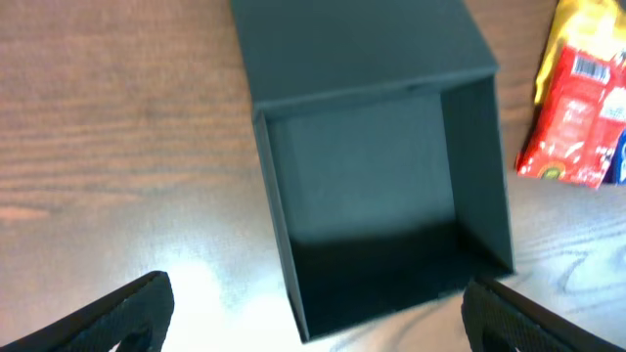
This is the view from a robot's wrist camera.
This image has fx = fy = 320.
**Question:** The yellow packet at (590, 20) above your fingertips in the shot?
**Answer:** yes

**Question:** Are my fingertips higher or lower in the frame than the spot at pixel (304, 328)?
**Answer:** higher

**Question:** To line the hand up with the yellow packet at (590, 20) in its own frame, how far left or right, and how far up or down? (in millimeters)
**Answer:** right: 288; up: 74

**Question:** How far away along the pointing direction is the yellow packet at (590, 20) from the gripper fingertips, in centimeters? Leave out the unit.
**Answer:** 29.8

